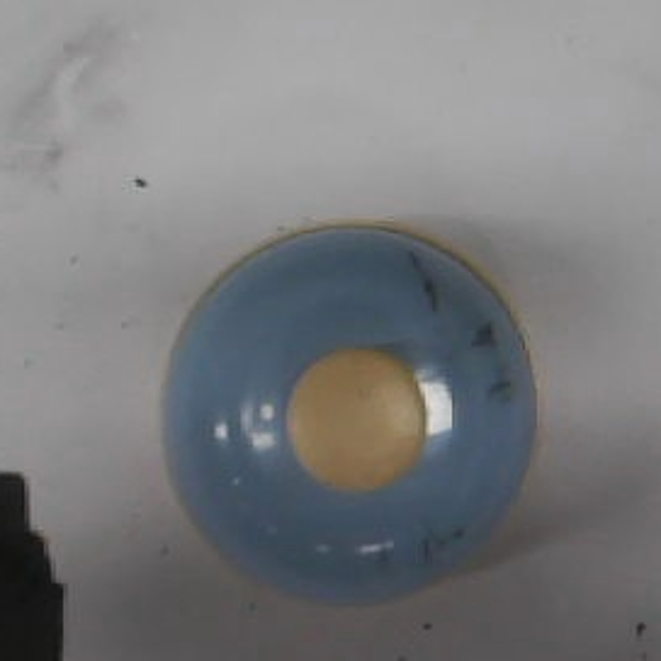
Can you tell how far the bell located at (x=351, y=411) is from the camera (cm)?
I'd say 16.6 cm.

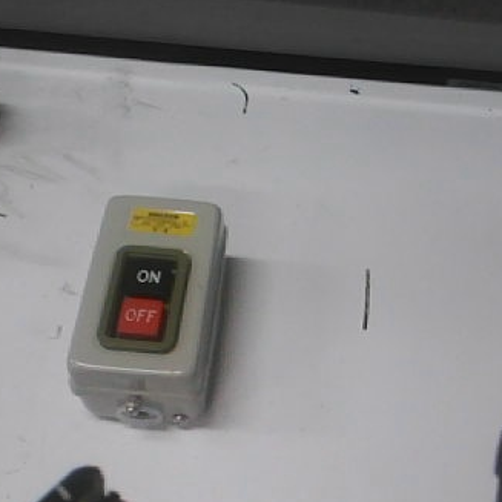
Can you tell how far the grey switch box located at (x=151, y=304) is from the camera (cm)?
I'd say 32.4 cm.

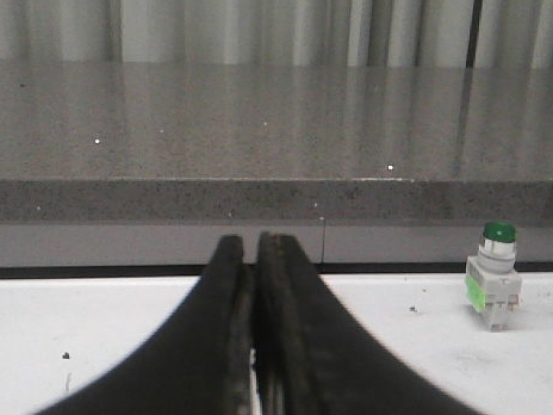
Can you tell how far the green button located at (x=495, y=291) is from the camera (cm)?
I'd say 45.5 cm.

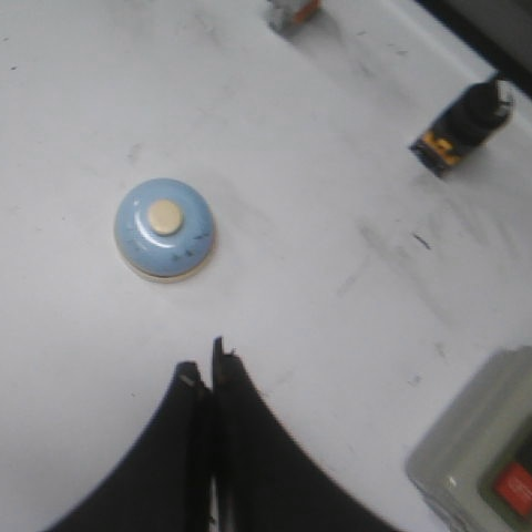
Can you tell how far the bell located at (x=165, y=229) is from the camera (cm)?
I'd say 29.8 cm.

